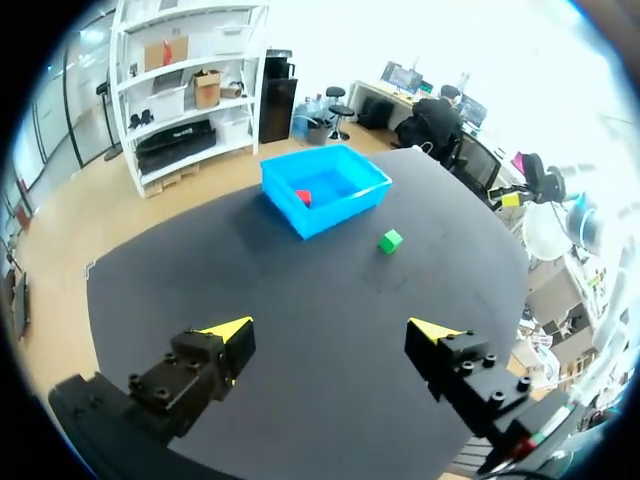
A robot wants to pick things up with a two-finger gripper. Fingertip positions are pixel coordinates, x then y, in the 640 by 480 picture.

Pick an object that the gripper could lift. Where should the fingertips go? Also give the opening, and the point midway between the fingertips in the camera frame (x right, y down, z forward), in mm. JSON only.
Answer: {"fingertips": [[377, 230], [402, 258]], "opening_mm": 76, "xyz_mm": [118, -1, 400]}

